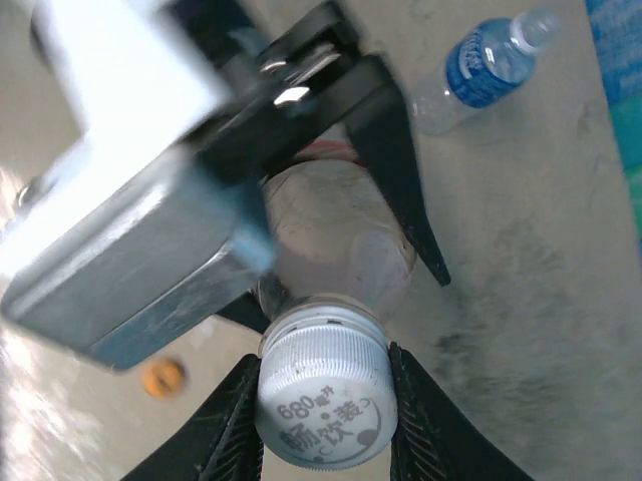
Q1. Quick one: depth of pixel (x=114, y=402) (cm)?
A1. 31.0 centimeters

Q2. Quick one: depth of the white cap at (x=323, y=402) (cm)?
A2. 7.6 centimeters

Q3. Quick one: depth of pixel (x=258, y=289) (cm)?
A3. 14.0 centimeters

Q4. Quick one: depth of pixel (x=49, y=333) (cm)?
A4. 6.2 centimeters

Q5. Quick one: depth of pixel (x=592, y=354) (cm)?
A5. 46.3 centimeters

Q6. Quick one: depth of pixel (x=395, y=395) (cm)?
A6. 8.0 centimeters

Q7. Note to self: check how much farther pixel (x=32, y=443) is from the camera than pixel (x=320, y=192). Use cm.
A7. 15.6 centimeters

